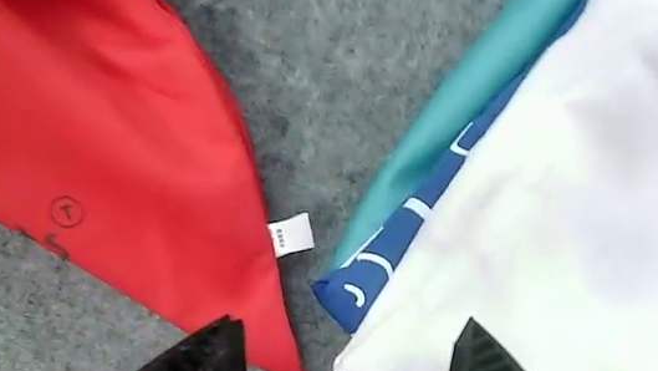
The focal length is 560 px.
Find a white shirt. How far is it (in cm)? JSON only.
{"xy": [564, 194], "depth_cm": 18.8}
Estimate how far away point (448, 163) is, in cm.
20.2
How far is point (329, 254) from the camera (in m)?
0.229
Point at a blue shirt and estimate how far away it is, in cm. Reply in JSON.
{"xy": [389, 250], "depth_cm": 20.3}
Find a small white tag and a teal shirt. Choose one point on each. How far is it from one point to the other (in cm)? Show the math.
Small white tag: at (290, 234), depth ≈ 22.2 cm
Teal shirt: at (452, 108), depth ≈ 20.4 cm
Gap across the image ≈ 7.3 cm
Depth gap = 22.2 - 20.4 = 1.8 cm
Distance = √(gap across the image² + depth gap²) = √(7.3² + 1.8²) = 7.5 cm
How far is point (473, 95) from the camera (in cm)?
20.2
